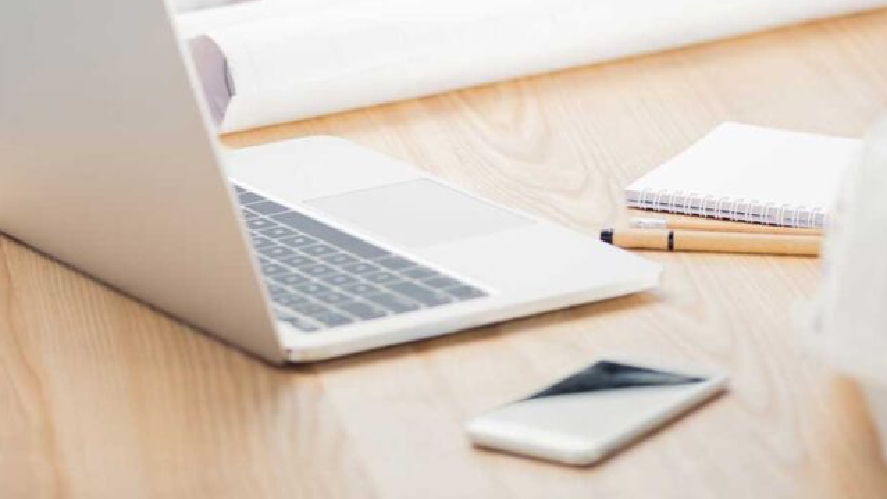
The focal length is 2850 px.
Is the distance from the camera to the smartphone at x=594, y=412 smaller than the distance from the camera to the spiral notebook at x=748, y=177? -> yes
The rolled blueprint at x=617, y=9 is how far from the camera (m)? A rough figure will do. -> 2.1
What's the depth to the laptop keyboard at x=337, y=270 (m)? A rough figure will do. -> 1.7
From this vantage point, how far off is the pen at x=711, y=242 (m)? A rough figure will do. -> 1.7
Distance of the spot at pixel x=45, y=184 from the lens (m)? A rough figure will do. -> 1.7
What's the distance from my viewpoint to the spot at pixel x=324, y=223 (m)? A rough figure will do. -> 1.7
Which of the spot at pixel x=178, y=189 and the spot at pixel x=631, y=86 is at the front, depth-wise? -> spot at pixel x=178, y=189
